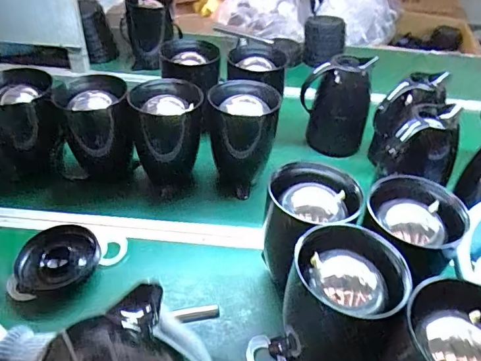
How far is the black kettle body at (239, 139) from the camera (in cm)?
82.7
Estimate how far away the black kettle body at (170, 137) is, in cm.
82.3
